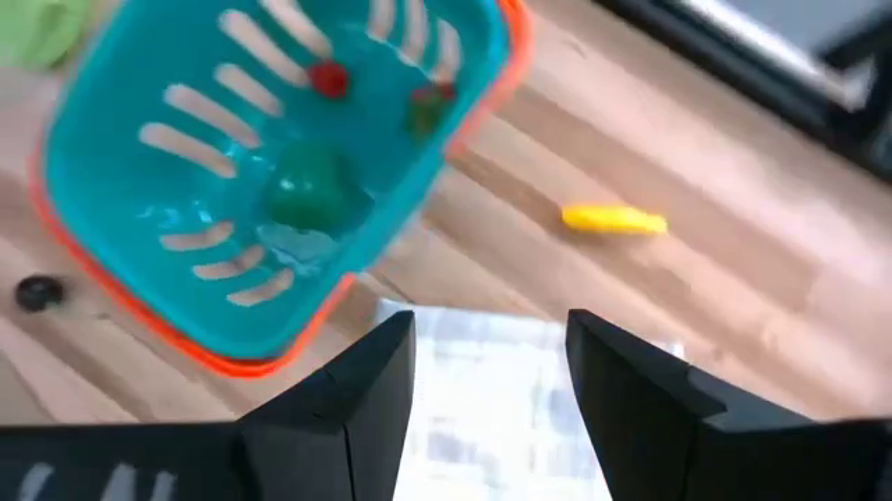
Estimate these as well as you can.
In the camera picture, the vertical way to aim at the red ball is up.
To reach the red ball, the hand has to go left.
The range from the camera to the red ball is 11.6 inches.
